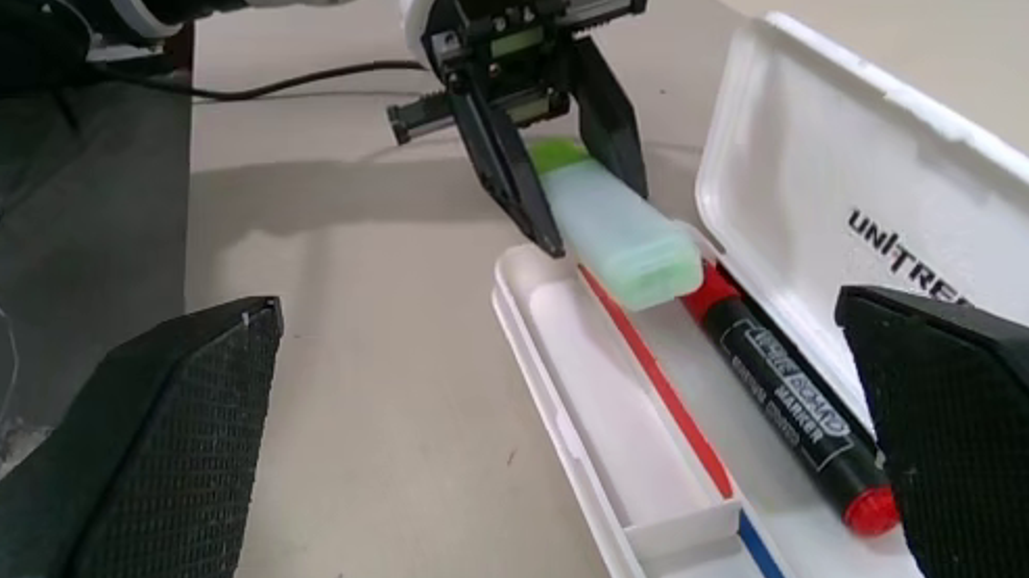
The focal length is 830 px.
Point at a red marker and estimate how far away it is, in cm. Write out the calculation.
Pixel: (792, 389)
Edge pixels: (766, 419), (820, 380)
Apparent size = sqrt((820 - 766)^2 + (419 - 380)^2) = 67 px
True size: about 2.1 cm
Depth = focal length * true size / apparent size = 830 * 2.1 / 67 = 26.0 cm
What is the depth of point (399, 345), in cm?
31.1
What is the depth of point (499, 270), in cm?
32.3
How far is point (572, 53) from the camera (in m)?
0.308
